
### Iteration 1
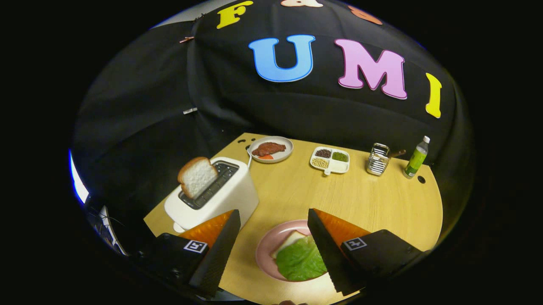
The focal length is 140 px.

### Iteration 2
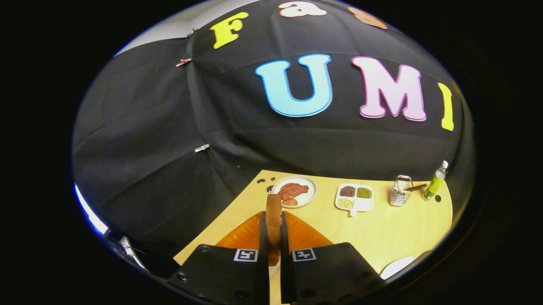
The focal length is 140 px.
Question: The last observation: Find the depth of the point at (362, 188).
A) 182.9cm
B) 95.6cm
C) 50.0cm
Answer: C

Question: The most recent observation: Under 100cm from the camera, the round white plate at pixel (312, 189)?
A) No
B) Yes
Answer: B

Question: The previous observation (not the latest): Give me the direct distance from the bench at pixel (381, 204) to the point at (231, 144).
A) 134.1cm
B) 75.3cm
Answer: B

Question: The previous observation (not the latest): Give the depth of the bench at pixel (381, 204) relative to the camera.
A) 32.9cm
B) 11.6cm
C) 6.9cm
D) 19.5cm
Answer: A

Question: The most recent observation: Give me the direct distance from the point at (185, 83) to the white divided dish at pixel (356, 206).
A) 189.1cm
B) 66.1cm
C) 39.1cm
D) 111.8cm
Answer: D

